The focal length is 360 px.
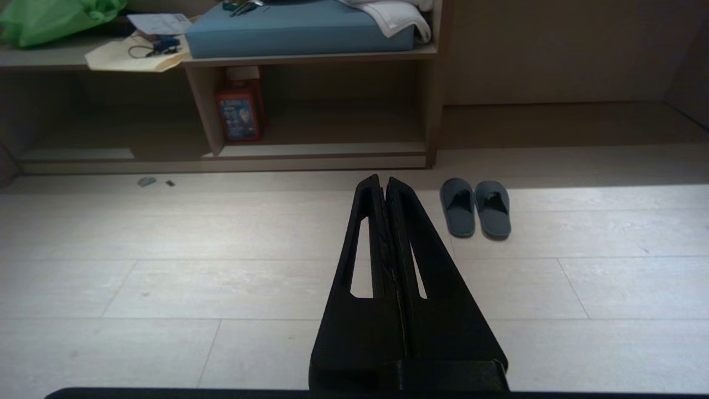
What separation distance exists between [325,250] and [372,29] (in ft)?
2.221

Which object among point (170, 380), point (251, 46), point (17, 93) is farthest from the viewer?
point (17, 93)

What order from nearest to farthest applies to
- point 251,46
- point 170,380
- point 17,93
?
point 170,380 → point 251,46 → point 17,93

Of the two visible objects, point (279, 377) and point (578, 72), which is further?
point (578, 72)

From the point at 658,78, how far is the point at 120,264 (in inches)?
89.24

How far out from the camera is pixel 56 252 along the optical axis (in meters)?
1.073

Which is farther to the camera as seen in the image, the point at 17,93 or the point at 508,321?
the point at 17,93

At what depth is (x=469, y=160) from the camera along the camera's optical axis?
4.497 feet

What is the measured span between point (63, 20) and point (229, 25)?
66.4 centimetres

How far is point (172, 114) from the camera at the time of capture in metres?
1.607

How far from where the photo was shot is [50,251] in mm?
1078

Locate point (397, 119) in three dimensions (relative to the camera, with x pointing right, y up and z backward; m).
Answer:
(0.164, 0.336, -1.494)

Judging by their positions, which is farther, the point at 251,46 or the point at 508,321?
the point at 251,46

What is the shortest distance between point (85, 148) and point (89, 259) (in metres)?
0.598

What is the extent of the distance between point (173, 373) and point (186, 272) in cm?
29.7

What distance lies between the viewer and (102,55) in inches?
44.37

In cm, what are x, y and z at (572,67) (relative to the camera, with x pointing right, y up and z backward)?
(96.5, 59.7, -159.9)

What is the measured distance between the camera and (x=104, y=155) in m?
1.363

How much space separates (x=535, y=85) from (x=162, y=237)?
5.479 feet

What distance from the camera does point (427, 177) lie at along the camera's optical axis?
130.3 centimetres

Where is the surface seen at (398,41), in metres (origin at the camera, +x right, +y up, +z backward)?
(0.124, 0.485, -1.095)

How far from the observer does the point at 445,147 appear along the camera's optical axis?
1.442 metres

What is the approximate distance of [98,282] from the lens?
0.978 m
